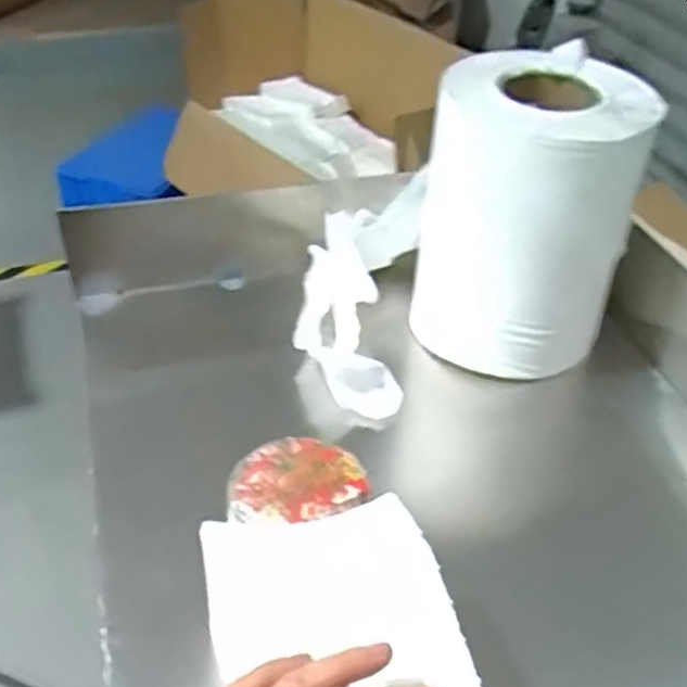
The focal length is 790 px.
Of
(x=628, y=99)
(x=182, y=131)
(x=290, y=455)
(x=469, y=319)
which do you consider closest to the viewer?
(x=290, y=455)

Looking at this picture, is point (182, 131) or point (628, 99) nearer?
point (628, 99)

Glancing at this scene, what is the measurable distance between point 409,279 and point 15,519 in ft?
4.391

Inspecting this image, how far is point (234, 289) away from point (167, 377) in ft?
0.418

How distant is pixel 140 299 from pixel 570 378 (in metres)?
0.415

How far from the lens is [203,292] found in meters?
0.795

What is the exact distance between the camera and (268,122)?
212.3 centimetres

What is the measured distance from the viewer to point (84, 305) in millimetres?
764

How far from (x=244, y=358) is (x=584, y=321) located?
0.374m

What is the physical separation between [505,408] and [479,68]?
0.293 meters

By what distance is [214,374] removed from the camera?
0.893 meters

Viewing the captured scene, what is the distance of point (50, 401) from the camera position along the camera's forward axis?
1.798 metres

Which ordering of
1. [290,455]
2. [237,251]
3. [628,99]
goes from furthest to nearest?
[237,251] → [628,99] → [290,455]

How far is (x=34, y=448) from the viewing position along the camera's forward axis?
1.781 metres

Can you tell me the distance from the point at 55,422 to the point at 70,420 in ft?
0.105

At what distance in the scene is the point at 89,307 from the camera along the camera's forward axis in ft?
2.525

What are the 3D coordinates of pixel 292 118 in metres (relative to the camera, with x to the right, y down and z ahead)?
(-0.137, -0.602, 2.137)

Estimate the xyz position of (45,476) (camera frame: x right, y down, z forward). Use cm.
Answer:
(-66.8, 29.9, 178.0)

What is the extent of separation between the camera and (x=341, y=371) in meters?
0.670

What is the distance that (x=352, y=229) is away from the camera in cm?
76.9

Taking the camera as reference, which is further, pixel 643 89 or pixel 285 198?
pixel 285 198

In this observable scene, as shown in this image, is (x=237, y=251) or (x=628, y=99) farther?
(x=237, y=251)

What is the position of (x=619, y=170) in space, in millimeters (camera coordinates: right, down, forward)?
(205, -128, 590)
